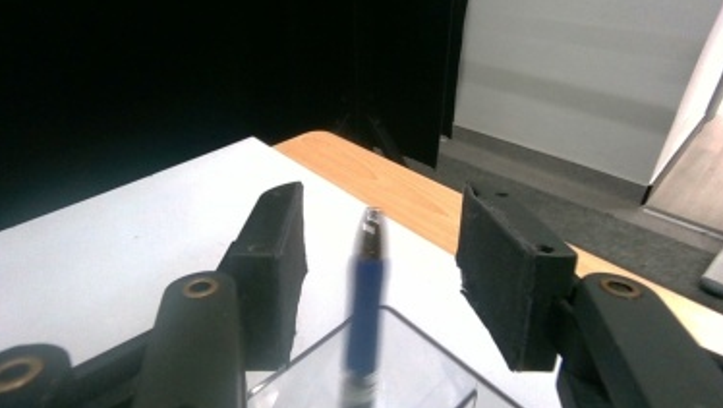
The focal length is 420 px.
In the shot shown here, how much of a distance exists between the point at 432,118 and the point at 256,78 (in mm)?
567

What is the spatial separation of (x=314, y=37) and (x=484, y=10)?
2.812ft

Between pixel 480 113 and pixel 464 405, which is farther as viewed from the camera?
pixel 480 113

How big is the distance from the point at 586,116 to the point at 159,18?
4.420 ft

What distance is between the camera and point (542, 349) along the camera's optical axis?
0.254 feet

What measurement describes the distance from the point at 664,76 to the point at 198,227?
1418 mm

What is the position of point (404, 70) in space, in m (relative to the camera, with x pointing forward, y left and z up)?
(1.192, -0.123, 0.380)

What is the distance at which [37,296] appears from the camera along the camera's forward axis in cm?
29.1

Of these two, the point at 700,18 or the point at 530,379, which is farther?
the point at 700,18

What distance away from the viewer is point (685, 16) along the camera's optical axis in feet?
3.806

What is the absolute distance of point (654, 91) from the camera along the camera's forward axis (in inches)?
50.51

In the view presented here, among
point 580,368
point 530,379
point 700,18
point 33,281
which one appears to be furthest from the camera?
point 700,18

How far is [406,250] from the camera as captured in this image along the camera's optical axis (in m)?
0.326

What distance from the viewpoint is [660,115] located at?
1299 mm

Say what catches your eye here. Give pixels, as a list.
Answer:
- small clear box (401, 376)
- blue pen (362, 318)

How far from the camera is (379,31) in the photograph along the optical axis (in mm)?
1150

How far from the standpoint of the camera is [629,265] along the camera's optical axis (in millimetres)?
1231

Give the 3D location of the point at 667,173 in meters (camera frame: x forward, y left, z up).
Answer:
(1.594, -1.138, 0.116)
